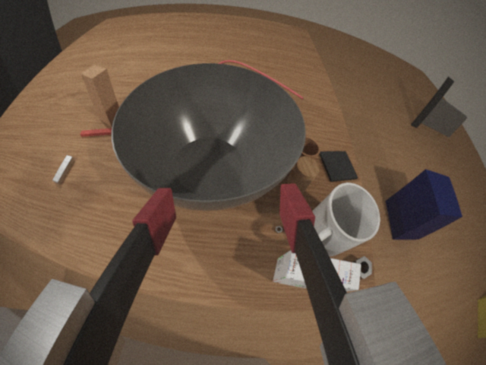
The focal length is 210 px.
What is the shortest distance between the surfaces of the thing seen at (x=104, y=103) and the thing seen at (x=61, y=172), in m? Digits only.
0.101

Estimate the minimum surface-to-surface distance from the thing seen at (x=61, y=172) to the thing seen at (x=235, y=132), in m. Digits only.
0.171

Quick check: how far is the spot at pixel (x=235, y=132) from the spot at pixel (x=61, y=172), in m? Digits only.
0.335

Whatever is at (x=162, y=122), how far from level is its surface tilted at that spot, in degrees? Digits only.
55

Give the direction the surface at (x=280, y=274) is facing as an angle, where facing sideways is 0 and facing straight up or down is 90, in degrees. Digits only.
0

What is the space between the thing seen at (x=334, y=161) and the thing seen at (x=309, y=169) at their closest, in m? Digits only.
0.049

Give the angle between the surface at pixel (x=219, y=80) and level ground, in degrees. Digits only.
74

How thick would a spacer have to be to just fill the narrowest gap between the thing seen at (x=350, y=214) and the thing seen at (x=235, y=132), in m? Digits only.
0.063

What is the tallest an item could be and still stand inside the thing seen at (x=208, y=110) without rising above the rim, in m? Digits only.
0.115

